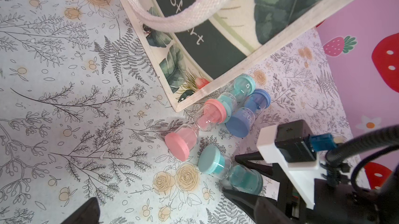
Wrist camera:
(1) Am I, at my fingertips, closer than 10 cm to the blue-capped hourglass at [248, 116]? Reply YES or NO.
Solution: NO
